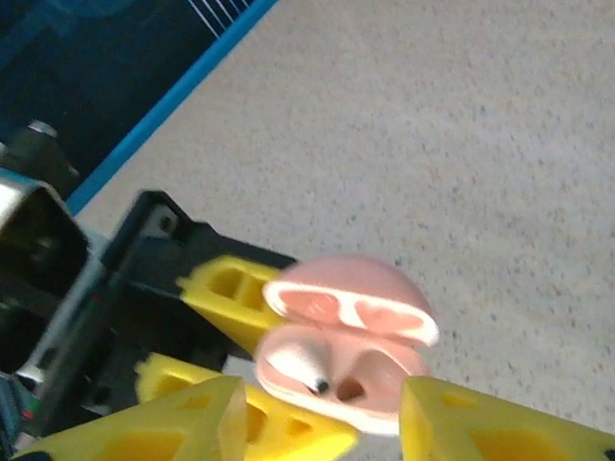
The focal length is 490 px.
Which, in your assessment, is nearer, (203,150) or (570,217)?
(570,217)

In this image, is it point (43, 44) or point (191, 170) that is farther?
point (43, 44)

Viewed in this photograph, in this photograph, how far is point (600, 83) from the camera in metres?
0.36

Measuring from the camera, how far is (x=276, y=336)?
14.1 centimetres

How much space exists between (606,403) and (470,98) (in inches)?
10.46

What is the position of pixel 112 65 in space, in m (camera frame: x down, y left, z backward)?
(-0.238, 0.281, -0.705)

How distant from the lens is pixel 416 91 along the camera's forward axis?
0.46 meters

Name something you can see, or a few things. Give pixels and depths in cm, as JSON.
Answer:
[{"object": "case", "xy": [345, 352], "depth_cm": 13.3}]

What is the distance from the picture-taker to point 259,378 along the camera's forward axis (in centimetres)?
13.6

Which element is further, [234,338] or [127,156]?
[127,156]

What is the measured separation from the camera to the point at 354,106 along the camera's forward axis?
0.50 m

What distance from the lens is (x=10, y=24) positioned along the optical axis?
613 millimetres

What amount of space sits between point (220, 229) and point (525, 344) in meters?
0.30

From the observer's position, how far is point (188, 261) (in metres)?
0.17

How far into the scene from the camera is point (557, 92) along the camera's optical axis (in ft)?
1.25

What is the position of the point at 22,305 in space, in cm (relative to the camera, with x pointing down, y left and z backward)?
(1.9, 7.2, -12.5)

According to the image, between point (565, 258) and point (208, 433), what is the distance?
0.964 ft

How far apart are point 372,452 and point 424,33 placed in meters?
0.41
